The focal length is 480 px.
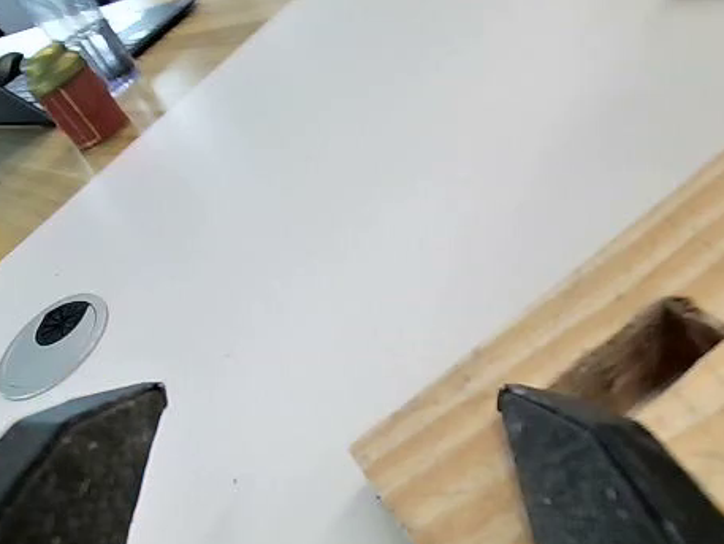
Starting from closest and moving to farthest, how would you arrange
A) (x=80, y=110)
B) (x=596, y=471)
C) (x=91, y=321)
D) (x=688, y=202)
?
1. (x=596, y=471)
2. (x=688, y=202)
3. (x=91, y=321)
4. (x=80, y=110)

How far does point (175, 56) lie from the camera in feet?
1.631

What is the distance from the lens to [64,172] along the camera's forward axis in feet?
1.323

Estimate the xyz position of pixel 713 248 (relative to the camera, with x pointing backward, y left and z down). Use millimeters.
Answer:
(-112, -75, -4)

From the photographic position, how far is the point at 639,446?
65mm

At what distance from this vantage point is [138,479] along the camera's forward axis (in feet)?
0.263

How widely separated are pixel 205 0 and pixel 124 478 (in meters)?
0.637

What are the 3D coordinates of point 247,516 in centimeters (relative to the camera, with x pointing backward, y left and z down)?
(-12.0, 3.1, 6.6)

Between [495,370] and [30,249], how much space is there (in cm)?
30.9

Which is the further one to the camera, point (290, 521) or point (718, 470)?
point (290, 521)

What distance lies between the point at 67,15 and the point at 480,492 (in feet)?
1.844

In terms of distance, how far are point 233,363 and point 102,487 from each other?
0.099 m

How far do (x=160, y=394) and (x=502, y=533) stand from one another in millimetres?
71

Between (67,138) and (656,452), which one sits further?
(67,138)

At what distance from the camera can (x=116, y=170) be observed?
33.3cm

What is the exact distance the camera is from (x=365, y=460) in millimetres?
102

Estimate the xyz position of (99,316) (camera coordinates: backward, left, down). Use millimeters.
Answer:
(-218, 125, 21)

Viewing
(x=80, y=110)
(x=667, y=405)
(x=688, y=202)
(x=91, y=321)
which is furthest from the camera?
(x=80, y=110)

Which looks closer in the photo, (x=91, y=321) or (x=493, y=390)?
(x=493, y=390)

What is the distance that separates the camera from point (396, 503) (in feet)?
0.304

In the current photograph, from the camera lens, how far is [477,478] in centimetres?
9.3

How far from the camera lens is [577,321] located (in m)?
0.110

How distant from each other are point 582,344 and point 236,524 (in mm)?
97
